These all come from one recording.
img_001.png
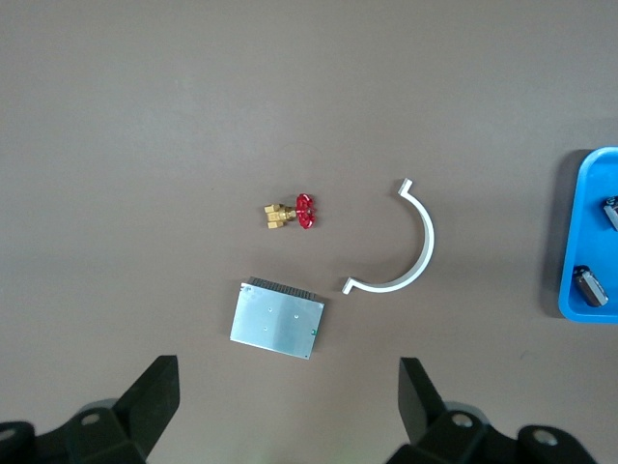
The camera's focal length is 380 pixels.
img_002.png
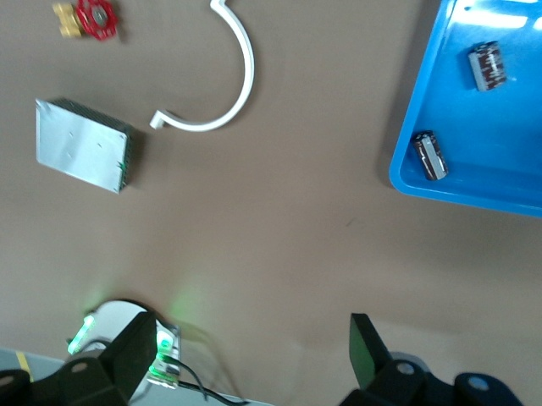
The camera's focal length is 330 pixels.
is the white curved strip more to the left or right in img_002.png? left
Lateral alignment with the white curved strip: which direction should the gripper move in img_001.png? right
